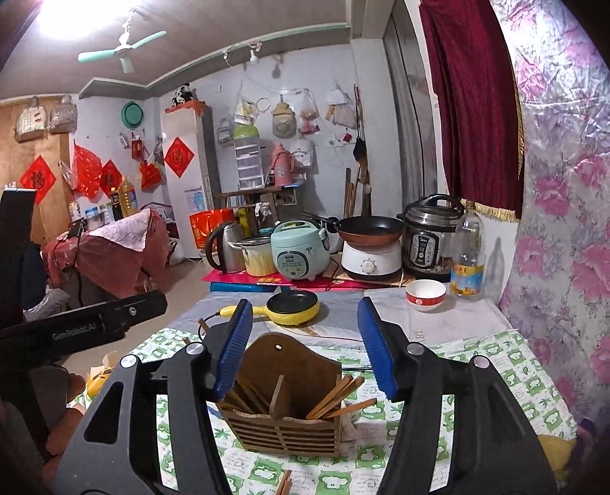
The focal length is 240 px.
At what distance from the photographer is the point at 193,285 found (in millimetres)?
1953

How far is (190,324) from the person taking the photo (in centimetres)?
63.0

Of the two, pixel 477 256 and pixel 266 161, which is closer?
pixel 477 256

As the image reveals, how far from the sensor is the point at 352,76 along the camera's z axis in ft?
6.104

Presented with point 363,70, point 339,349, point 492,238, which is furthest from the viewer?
point 363,70

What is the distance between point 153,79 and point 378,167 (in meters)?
2.675

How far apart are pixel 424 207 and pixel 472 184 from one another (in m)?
0.225

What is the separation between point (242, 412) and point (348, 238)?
62.9 centimetres

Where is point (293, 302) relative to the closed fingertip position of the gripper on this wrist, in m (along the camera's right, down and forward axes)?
(-0.035, 0.130, 0.529)

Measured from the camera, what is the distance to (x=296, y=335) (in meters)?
0.570

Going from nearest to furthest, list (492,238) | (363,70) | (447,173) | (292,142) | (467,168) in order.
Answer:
(492,238)
(467,168)
(447,173)
(363,70)
(292,142)

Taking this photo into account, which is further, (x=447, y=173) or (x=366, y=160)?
(x=366, y=160)

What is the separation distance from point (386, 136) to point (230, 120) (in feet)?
5.333

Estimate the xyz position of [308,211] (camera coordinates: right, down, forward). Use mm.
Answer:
(29, -342, 2456)

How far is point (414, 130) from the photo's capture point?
1862mm

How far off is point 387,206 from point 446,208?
142.8 centimetres

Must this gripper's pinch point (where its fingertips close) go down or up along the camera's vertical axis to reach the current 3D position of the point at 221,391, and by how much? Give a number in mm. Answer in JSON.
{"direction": "down", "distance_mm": 18}

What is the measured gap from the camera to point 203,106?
202.2 cm

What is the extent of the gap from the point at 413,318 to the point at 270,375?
0.451 m

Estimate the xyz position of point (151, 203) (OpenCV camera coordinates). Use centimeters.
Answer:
(-198.7, -52.3, 253.0)

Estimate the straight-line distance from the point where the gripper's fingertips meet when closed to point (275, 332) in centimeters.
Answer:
13.9

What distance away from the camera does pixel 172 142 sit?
2069 mm

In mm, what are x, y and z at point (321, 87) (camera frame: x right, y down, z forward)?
(165, -1574, 1969)

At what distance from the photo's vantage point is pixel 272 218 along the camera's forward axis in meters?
2.024

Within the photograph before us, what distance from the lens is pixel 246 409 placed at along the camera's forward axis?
0.235 meters

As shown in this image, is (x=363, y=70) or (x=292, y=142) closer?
(x=363, y=70)

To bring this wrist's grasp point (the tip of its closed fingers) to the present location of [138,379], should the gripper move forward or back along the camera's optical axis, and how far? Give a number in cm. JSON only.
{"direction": "back", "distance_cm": 6.9}
